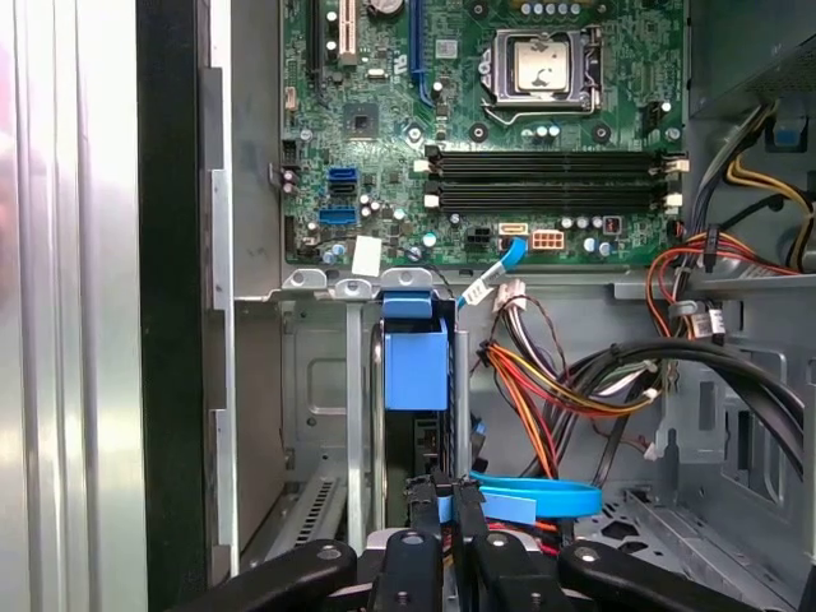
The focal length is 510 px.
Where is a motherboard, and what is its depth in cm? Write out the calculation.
Location: (454, 128)
Endpoints: (283, 133), (682, 133)
Apparent size = 682 - 283 = 399 px
Real size ~ 24.5 cm
Distance = focal length * real size / apparent size = 510 * 24.5 / 399 = 31.3 cm
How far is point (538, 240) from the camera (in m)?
0.300
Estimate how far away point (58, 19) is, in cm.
32.5
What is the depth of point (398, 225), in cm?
31.0
